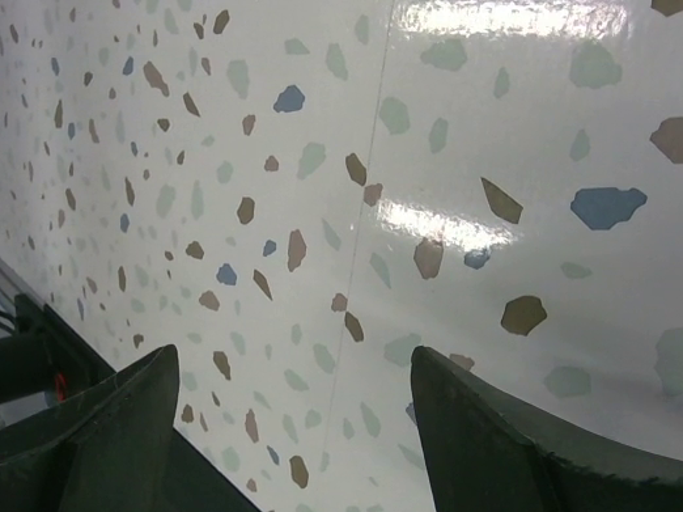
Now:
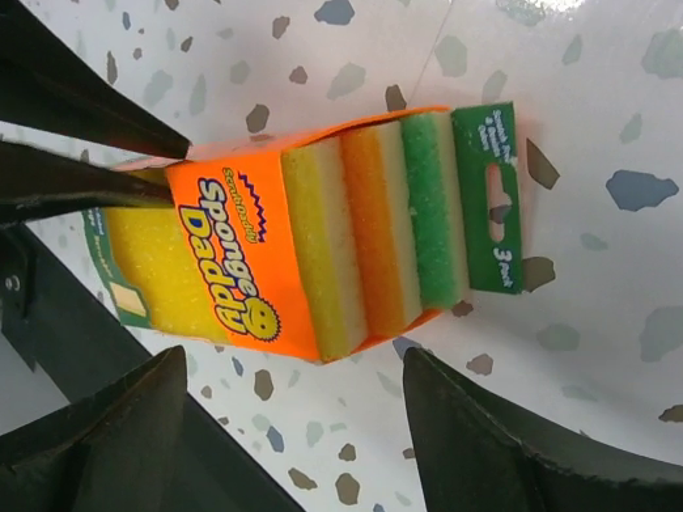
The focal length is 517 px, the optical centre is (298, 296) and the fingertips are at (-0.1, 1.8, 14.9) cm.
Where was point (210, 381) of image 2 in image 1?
[252, 474]
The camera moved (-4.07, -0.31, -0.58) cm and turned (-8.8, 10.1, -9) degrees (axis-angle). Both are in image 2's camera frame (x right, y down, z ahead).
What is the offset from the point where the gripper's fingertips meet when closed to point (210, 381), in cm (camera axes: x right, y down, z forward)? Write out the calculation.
Match in image 1: (252, 474)
Lens distortion: small
Corrected for the turn = (252, 474) rotated by (8.8, -10.1, 9) degrees = (140, 377)
Disparity in x = 140 - 210 = -70 px
Pixels from centre = 140 - 298 = -158 px
Depth = (focal length × move right - pixels from centre × move ahead) / disparity = (517 × (-4.07) - (-158) × (-0.58)) / (-70) = (-2104.19 - 91.64) / (-70) = -2195.83 / (-70) = 31.4 cm
Right of the camera = (x - centre x) × depth / focal length = (210 - 298) × 31.4 / 517 = -5.3 cm
Down from the camera = (y - centre y) × depth / focal length = (381 - 296) × 31.4 / 517 = 5.2 cm
From the fingertips = (right, down, depth) - fingertips = (-5.3, 5.2, 31.4) - (-0.1, 1.8, 14.9) = (-5.2, 3.4, 16.5) cm
Would the fingertips close on that exact spot? no
